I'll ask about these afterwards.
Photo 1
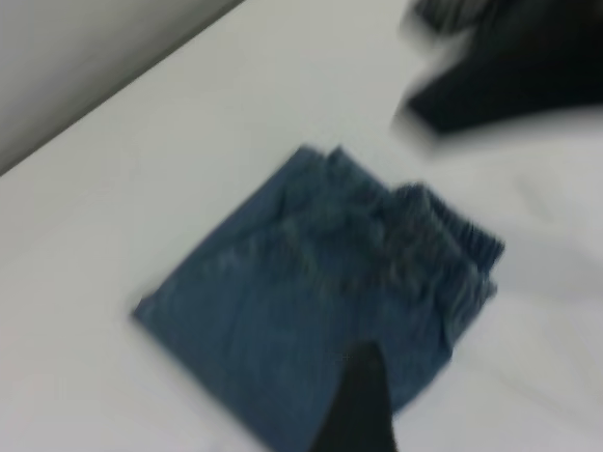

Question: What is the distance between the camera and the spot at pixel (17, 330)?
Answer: 41.1cm

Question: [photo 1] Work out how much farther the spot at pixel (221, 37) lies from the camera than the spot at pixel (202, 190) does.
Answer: 7.6cm

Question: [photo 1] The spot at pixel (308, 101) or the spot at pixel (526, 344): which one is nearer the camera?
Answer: the spot at pixel (526, 344)

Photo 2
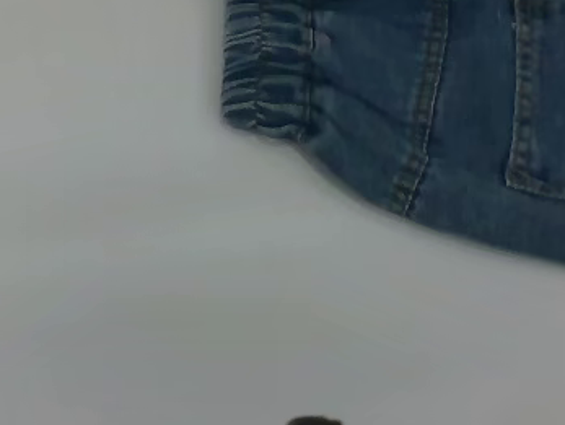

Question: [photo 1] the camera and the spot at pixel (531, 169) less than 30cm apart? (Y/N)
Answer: N

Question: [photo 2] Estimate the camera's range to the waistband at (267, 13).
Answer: 48.4cm

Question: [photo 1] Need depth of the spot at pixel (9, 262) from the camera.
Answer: 43.1cm

